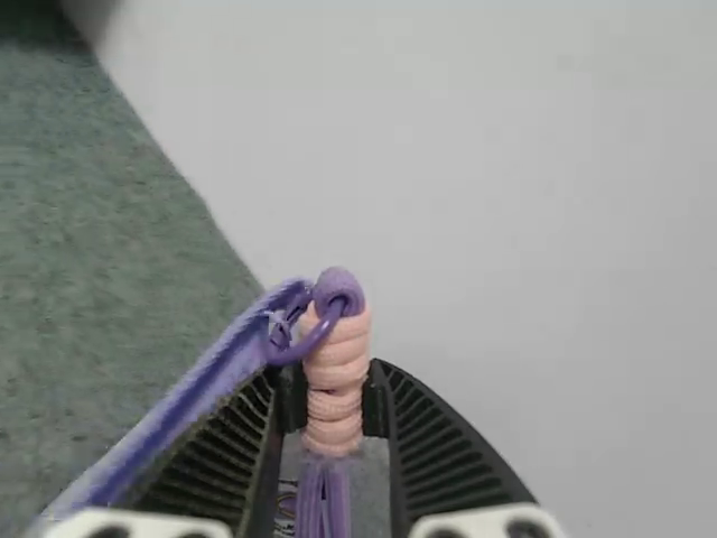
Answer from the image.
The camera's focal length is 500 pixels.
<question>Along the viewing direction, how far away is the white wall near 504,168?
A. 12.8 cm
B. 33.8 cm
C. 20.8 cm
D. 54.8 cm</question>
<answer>B.</answer>
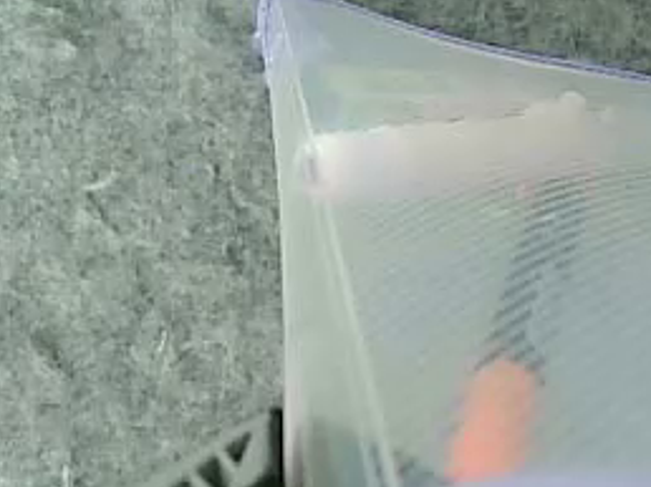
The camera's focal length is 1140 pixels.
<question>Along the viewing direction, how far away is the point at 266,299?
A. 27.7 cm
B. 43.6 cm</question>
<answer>A.</answer>
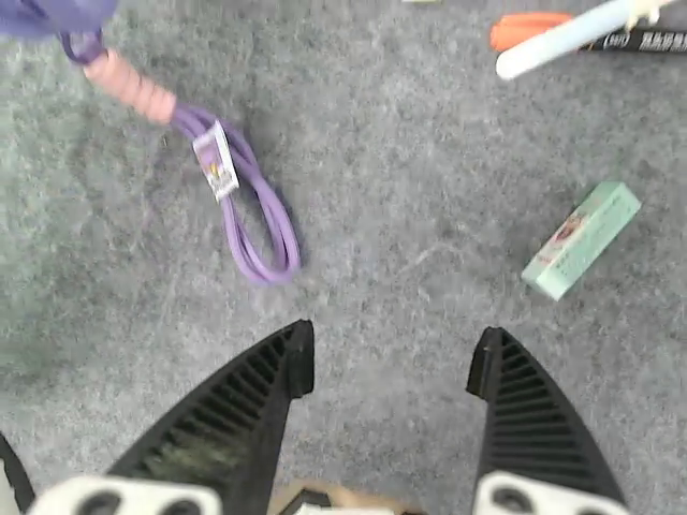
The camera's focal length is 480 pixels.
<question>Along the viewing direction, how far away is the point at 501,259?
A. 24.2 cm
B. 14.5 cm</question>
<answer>A.</answer>
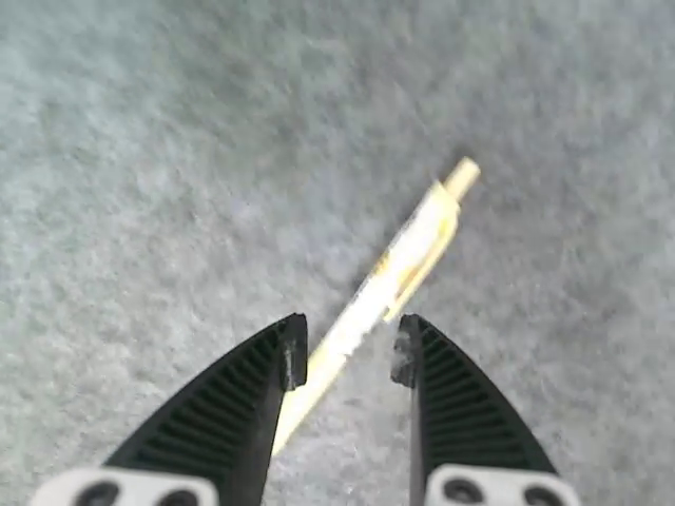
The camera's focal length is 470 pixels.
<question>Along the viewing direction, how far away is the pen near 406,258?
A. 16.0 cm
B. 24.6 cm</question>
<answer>A.</answer>
